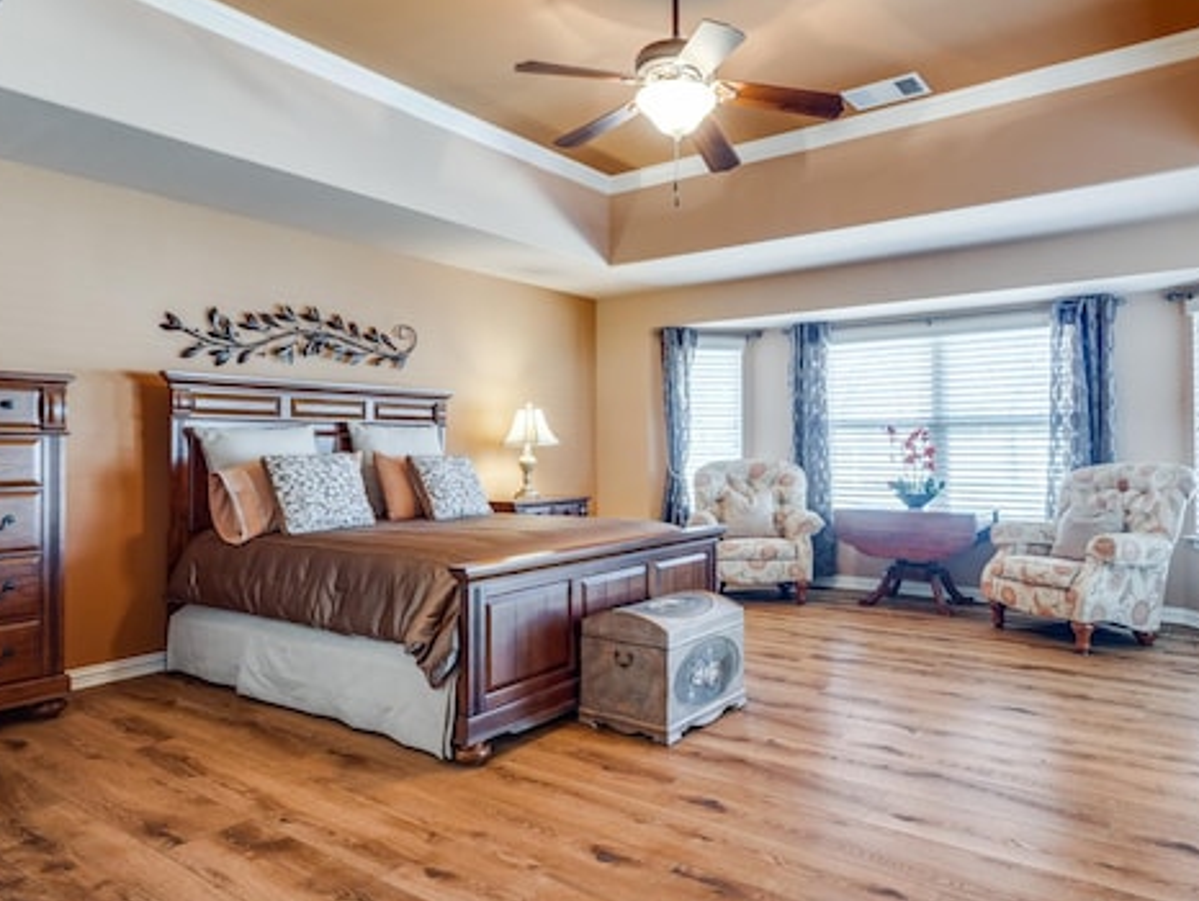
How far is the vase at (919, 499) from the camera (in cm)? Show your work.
Edge pixels: (891, 489), (941, 489)
True size: about 32.9 cm
Size in pixels = 941 - 891 = 50 px
Focal length: about 800 px
Distance = focal length * true size / size in pixels = 800 * 32.9 / 50 = 526.4 cm
